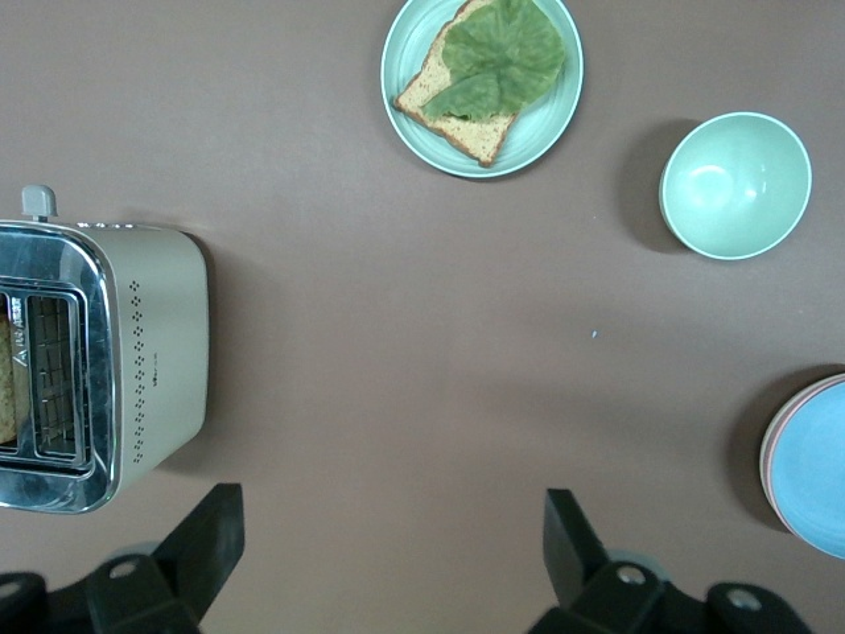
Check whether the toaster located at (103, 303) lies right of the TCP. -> No.
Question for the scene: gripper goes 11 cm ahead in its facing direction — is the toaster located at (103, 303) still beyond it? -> Yes.
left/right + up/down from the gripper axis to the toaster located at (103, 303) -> 24.9 cm left / 5.6 cm up.
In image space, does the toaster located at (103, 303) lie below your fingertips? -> No.
